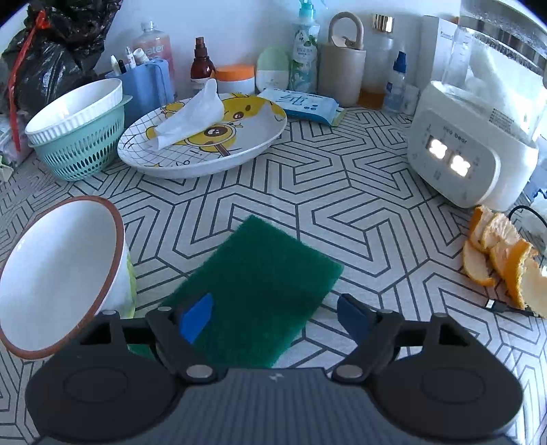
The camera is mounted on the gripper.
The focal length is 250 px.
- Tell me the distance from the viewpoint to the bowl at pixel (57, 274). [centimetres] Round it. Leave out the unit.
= 16
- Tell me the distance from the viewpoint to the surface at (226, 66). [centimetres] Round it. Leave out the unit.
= 38
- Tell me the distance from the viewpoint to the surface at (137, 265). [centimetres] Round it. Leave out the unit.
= 19
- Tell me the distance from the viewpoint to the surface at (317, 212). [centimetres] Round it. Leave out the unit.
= 22
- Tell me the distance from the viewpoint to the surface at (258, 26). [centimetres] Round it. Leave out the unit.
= 34
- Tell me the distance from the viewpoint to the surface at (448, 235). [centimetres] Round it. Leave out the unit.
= 21
